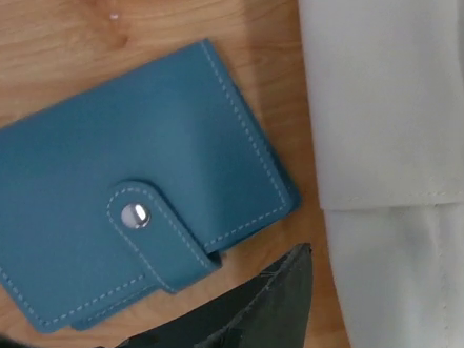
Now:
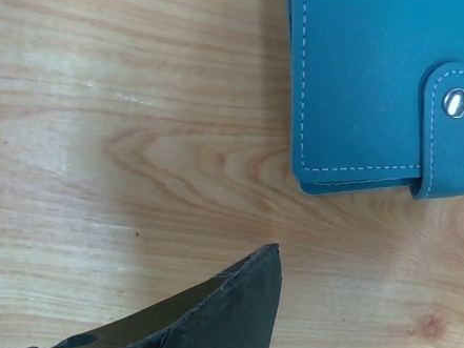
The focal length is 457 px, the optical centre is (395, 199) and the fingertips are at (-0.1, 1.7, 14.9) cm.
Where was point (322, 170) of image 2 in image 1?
[62, 317]
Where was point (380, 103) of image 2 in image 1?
[75, 249]
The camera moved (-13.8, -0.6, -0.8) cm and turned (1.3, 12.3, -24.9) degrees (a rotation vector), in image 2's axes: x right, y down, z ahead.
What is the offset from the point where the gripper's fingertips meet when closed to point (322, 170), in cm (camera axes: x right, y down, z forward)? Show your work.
In image 1: (62, 317)
Lens distortion: small
Without the rotation = (62, 317) rotated by (-1.3, -12.3, 24.9) degrees = (-146, 145)
Disparity in x = -146 − 322 = -468 px
Pixels from centre = -146 − 395 = -541 px
Depth = (focal length × move right − pixels from centre × move ahead) ÷ disparity = (457 × (-13.8) − (-541) × (-0.8)) ÷ (-468) = (-6306.6 − 432.8) ÷ (-468) = -6739.4 ÷ (-468) = 14.4 cm
Right of the camera = (x − centre x) × depth ÷ focal length = (322 − 395) × 14.4 ÷ 457 = -2.3 cm
Down from the camera = (y − centre y) × depth ÷ focal length = (170 − 199) × 14.4 ÷ 457 = -0.9 cm
Offset = (right, down, depth) − fingertips = (-2.3, -0.9, 14.4) − (-0.1, 1.7, 14.9) = (-2.2, -2.6, -0.5) cm
Between the fingers? no
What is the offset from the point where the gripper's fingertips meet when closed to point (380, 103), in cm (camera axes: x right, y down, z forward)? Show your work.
In image 1: (75, 249)
Lens distortion: small
Without the rotation = (75, 249) rotated by (-1.3, -12.3, 24.9) degrees = (-88, 78)
Disparity in x = -88 − 380 = -468 px
Pixels from centre = -88 − 395 = -483 px
Depth = (focal length × move right − pixels from centre × move ahead) ÷ disparity = (457 × (-13.8) − (-483) × (-0.8)) ÷ (-468) = (-6306.6 − 386.4) ÷ (-468) = -6693 ÷ (-468) = 14.3 cm
Right of the camera = (x − centre x) × depth ÷ focal length = (380 − 395) × 14.3 ÷ 457 = -0.5 cm
Down from the camera = (y − centre y) × depth ÷ focal length = (103 − 199) × 14.3 ÷ 457 = -3.0 cm
Offset = (right, down, depth) − fingertips = (-0.5, -3.0, 14.3) − (-0.1, 1.7, 14.9) = (-0.4, -4.7, -0.6) cm
Between the fingers? no
